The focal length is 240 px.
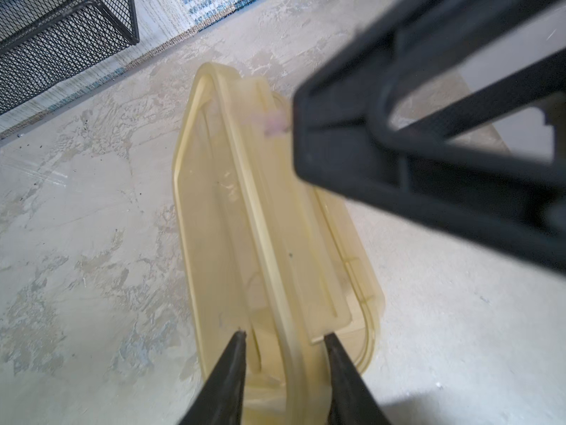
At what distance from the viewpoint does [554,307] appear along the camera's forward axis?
164mm

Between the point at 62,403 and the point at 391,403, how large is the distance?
0.316 meters

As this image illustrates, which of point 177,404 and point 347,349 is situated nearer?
point 347,349

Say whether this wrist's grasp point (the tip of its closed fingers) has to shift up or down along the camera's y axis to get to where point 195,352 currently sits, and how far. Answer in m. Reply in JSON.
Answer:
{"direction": "down", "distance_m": 0.072}

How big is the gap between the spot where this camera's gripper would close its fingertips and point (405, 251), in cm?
14.3

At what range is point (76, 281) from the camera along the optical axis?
28.2cm

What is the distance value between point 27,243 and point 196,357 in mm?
294

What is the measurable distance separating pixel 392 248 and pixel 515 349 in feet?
0.320

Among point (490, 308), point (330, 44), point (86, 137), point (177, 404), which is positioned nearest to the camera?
point (490, 308)

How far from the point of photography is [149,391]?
226mm

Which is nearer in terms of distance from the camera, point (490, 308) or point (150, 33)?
point (490, 308)

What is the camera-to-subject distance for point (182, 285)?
0.244 meters

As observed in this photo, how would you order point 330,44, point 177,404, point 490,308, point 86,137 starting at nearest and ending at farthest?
point 490,308, point 177,404, point 330,44, point 86,137

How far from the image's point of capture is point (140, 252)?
0.268 m

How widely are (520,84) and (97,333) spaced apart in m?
0.362

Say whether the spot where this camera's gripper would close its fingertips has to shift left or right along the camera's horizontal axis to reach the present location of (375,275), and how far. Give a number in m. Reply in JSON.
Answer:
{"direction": "right", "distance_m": 0.076}

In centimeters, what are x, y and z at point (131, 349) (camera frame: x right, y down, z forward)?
(-15.0, 12.8, 24.2)

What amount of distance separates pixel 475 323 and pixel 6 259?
0.534 metres

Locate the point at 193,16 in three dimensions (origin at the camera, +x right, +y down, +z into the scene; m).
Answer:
(-0.132, -0.270, 0.345)

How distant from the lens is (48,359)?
0.266 metres

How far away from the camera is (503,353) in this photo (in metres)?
0.165

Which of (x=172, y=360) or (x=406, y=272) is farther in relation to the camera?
(x=172, y=360)

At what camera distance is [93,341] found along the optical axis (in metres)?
0.256

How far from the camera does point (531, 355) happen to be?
161 mm

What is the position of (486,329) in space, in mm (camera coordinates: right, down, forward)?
(146, 79, 171)

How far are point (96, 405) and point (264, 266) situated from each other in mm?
278

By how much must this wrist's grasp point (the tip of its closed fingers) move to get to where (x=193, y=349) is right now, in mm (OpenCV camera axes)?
(-84, 71, 128)
